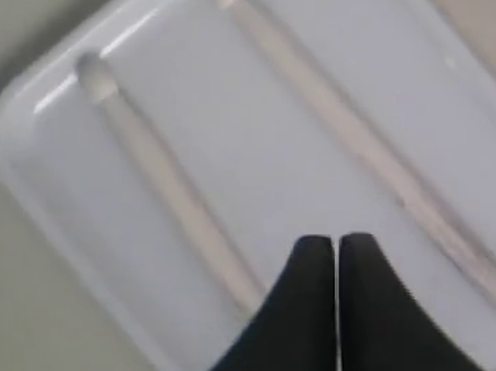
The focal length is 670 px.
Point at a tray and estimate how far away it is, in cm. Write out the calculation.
Pixel: (275, 153)
Endpoints: (137, 346), (476, 59)
Apparent size = sqrt((476 - 137)^2 + (346 - 59)^2) = 444 px
Real size: about 20.5 cm
Distance = focal length * real size / apparent size = 670 * 20.5 / 444 = 30.9 cm
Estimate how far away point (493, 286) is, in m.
0.32
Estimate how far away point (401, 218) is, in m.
0.32
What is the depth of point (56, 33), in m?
0.31
